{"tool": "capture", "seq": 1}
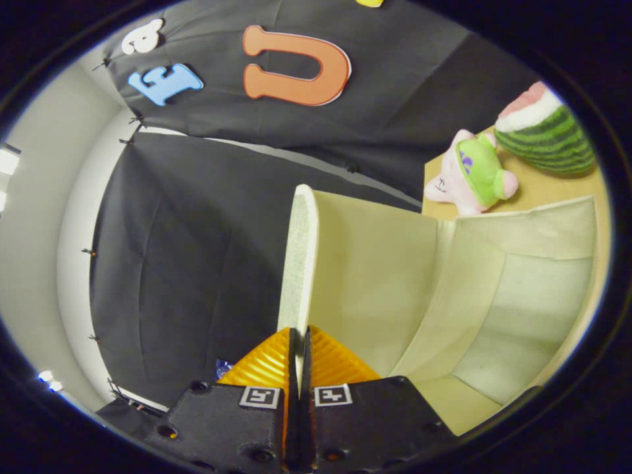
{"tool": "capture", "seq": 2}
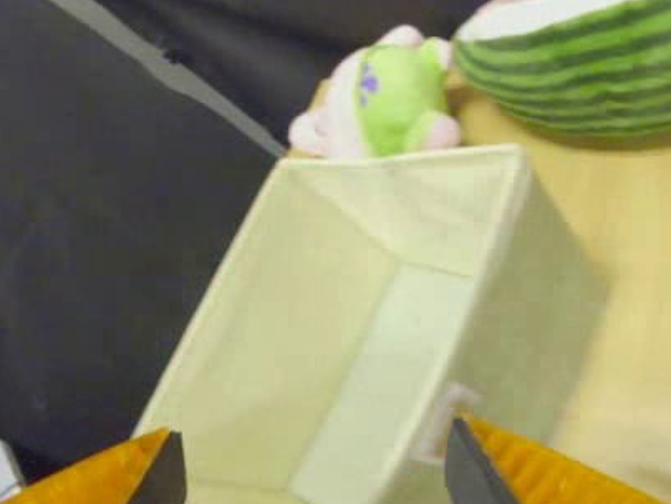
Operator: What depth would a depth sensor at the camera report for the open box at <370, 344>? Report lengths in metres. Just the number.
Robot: 0.402
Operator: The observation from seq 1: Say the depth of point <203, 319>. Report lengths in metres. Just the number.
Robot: 0.725
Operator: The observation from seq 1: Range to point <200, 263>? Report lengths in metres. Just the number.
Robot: 0.734
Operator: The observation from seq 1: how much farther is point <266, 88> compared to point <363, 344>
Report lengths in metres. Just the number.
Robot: 0.303
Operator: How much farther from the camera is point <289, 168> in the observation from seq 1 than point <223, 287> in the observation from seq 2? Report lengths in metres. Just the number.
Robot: 0.460
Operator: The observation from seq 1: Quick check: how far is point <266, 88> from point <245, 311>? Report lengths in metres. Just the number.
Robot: 0.911
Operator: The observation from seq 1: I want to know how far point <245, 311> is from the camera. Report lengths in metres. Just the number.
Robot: 0.756
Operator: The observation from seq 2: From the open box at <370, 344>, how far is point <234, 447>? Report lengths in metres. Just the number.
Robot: 0.135
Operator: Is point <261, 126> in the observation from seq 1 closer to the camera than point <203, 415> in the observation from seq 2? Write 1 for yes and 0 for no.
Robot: 0
